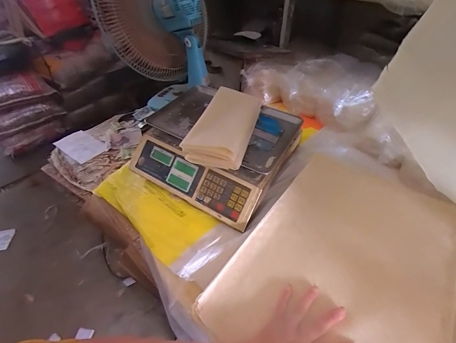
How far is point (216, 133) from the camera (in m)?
0.51
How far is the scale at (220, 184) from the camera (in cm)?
60.4
